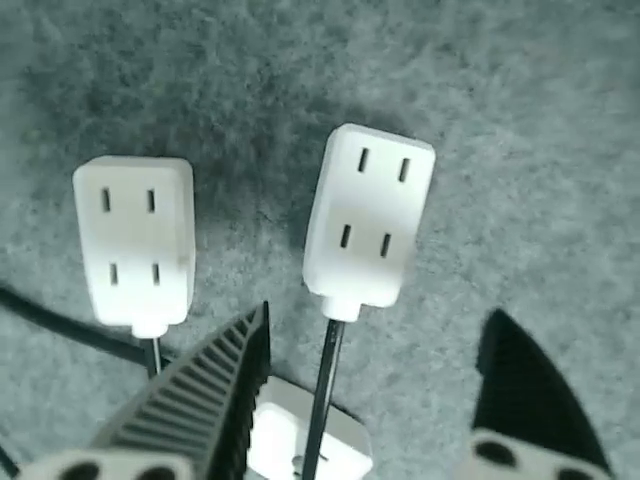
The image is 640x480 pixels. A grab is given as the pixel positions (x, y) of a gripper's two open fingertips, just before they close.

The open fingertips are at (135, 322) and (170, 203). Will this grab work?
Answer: No

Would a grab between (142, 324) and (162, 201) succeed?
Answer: No

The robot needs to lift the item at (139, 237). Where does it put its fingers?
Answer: [[67, 243], [233, 243]]

